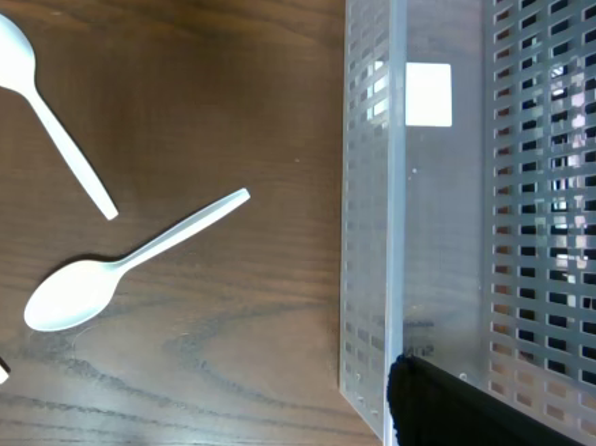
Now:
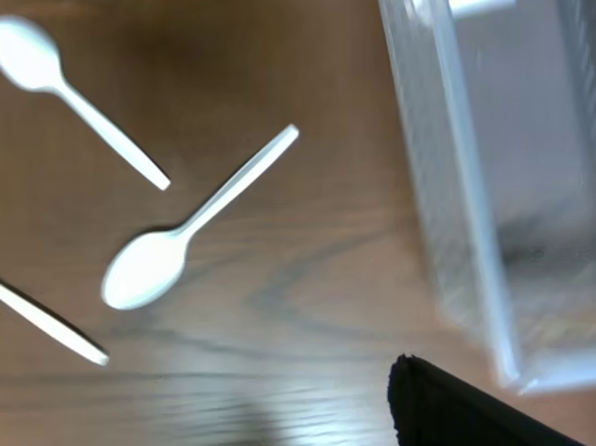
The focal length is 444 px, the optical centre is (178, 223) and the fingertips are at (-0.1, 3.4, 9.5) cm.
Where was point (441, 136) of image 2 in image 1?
[373, 231]
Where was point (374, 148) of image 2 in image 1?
[313, 229]
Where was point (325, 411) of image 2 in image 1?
out of view
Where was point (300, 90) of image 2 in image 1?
[259, 158]
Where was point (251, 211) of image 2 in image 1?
[189, 259]
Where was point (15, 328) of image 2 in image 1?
out of view
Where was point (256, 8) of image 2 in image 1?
[237, 73]
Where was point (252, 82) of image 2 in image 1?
[217, 139]
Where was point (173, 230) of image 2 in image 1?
[111, 262]
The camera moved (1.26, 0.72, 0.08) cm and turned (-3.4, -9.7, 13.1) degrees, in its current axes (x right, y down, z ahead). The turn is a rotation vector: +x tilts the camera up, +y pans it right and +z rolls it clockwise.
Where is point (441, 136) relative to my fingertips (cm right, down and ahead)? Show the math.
In image 1: (373, 231)
Lens distortion: small, but there's too little parallax to triangulate reliably
Estimated depth ≈ 28.0 cm
Right of the camera ≈ 16.8 cm
Down from the camera ≈ -5.6 cm
From the fingertips = (right, down, depth) - fingertips = (16.8, -5.6, 28.0) - (-0.1, 3.4, 9.5) = (16.9, -9.0, 18.5) cm
Between the fingers? no
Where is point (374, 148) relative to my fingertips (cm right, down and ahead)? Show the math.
In image 1: (313, 229)
Lens distortion: small, but there's too little parallax to triangulate reliably
Estimated depth ≈ 28.6 cm
Right of the camera ≈ 12.8 cm
Down from the camera ≈ -4.9 cm
From the fingertips = (right, down, depth) - fingertips = (12.8, -4.9, 28.6) - (-0.1, 3.4, 9.5) = (12.9, -8.3, 19.1) cm
Between the fingers? no
